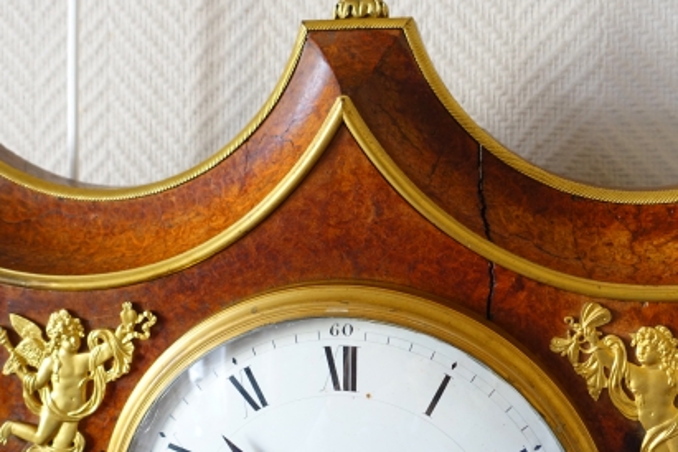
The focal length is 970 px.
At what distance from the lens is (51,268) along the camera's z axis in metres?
0.60

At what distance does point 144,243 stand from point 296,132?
0.12 meters

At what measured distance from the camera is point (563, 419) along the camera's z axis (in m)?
0.53

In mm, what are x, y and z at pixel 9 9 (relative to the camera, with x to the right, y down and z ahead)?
(-248, -164, 751)

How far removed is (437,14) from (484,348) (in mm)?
274

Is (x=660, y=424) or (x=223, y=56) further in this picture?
(x=223, y=56)

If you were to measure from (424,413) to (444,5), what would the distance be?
1.00 ft

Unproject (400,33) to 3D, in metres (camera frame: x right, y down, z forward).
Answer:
(0.03, -0.11, 0.55)

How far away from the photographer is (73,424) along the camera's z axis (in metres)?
0.59

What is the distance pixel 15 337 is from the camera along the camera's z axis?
0.61 m

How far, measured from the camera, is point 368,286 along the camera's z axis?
55cm

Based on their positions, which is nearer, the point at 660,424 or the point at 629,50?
the point at 660,424

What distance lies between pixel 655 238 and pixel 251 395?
0.25 m

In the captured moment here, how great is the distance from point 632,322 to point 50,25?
481 millimetres

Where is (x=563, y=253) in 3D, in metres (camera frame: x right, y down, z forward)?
(0.13, 0.02, 0.54)

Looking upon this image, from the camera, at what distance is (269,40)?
28.2 inches

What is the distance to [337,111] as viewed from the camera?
1.79 ft

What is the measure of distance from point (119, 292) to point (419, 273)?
0.18 meters

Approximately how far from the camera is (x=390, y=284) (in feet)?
1.80

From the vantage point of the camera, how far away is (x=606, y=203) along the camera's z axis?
549 mm
